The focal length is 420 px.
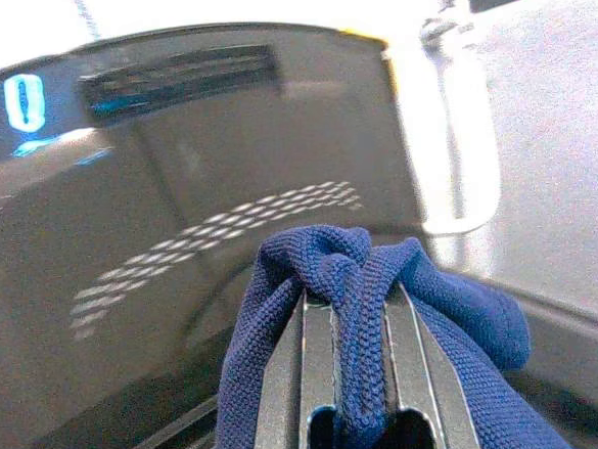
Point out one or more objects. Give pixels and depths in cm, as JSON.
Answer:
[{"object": "cloth", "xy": [372, 281], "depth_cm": 8.9}]

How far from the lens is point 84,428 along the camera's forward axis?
326 mm

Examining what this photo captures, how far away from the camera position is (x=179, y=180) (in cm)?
33.3

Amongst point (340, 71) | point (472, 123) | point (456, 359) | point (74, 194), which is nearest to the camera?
point (456, 359)

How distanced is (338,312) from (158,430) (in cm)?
34.2

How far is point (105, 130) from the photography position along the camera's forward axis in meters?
0.298

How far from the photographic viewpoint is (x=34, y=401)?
303 mm

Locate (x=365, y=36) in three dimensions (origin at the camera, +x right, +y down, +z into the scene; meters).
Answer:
(0.066, -0.187, 0.415)

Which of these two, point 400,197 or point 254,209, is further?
point 400,197

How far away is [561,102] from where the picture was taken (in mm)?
651

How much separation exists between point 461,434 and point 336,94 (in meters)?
0.379

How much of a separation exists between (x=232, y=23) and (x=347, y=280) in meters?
0.311

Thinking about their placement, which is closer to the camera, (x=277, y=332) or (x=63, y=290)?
(x=277, y=332)

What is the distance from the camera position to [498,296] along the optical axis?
0.133 meters

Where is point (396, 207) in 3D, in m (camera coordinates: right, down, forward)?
(0.109, -0.019, 0.472)

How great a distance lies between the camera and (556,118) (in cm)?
66.7

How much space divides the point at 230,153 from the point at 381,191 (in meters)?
0.183

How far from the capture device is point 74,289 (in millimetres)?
304
